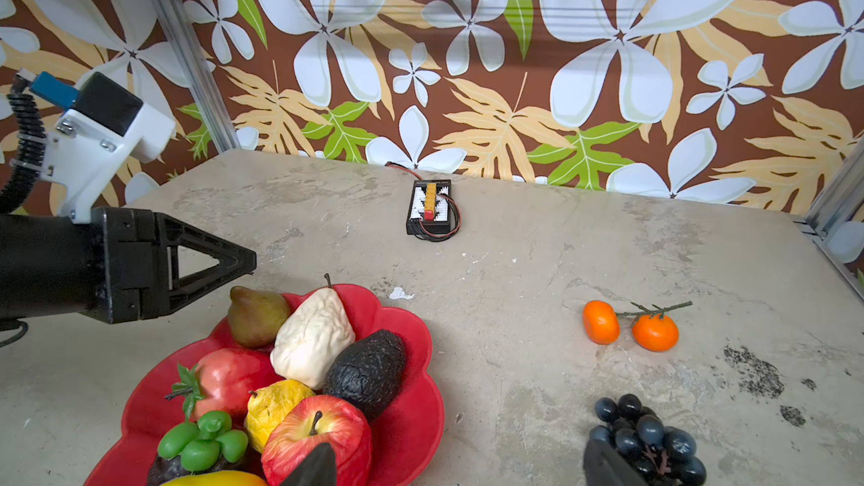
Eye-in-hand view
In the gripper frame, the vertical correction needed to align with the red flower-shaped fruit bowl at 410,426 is 13.8 centimetres down.
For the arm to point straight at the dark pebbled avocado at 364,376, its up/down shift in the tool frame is 10.7 centimetres down.
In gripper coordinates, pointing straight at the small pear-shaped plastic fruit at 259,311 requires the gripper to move down.
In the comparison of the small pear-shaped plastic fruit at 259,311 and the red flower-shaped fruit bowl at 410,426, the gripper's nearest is the red flower-shaped fruit bowl.
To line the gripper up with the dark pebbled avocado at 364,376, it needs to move 7.3 centimetres left.
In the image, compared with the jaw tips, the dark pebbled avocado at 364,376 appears higher.
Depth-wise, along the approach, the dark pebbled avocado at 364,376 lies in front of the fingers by 14.7 centimetres.
